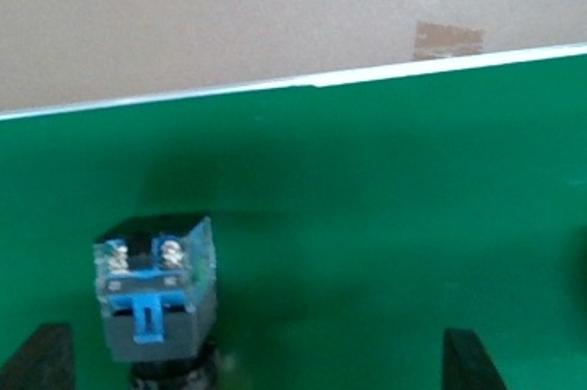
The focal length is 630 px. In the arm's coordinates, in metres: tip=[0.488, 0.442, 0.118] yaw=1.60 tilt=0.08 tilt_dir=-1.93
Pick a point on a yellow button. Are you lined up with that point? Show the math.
Yellow button: at (163, 348)
Going straight down, the gripper lands at: (284, 275)
Error right in the image ≈ -0.030 m
Error up in the image ≈ -0.008 m
Image right, in the arm's axes = (cos(yaw), sin(yaw)) = (cos(1.60), sin(1.60)) = (-0.029, 1.000)
Image up, in the arm's axes = (-sin(yaw), cos(yaw)) = (-1.000, -0.029)
Move = error right * image right + error up * image up = -0.030 * (-0.029, 1.000) + (-0.008) * (-1.000, -0.029) = (0.009, -0.030) m
Goal = tip + move = (0.488, 0.442) + (0.009, -0.030) = (0.497, 0.412) m
Length of the move = sqrt(0.009^2 + (-0.030)^2) = 0.031 m
Lined up (within 0.02 m)? 0.031 >= 0.02, so no
